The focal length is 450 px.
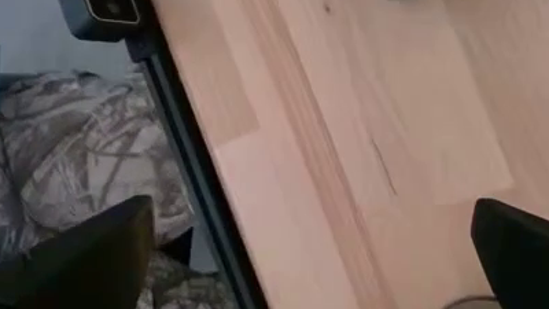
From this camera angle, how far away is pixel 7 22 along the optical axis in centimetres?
140.2

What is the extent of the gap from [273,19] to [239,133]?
8.3 centimetres

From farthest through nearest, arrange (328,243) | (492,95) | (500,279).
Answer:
(328,243), (492,95), (500,279)

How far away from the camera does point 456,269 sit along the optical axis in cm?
27.4

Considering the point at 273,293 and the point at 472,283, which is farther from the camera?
the point at 273,293

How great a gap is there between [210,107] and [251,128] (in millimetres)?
37

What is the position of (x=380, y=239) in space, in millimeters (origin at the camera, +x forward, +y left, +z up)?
(291, -70, -55)

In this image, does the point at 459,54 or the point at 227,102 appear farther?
the point at 227,102

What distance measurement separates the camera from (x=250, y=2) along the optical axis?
11.96 inches

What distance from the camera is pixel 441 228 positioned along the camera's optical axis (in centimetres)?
27.4

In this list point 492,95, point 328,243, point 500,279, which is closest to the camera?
point 500,279

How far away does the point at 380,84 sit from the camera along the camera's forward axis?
0.276 m

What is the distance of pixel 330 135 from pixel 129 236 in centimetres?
21.5

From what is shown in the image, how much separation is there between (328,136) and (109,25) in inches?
6.70

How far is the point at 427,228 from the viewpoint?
27.8 cm

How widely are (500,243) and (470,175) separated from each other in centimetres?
18.0

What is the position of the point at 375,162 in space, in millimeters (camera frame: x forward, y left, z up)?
(285, -65, -5)

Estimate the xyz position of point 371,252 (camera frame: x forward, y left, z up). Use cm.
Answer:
(29.5, -6.4, -6.4)

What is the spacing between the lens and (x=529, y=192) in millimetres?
251

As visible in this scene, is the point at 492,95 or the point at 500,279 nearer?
the point at 500,279

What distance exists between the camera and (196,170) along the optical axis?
338 mm

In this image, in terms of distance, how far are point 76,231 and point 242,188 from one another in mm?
244

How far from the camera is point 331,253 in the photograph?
12.10 inches
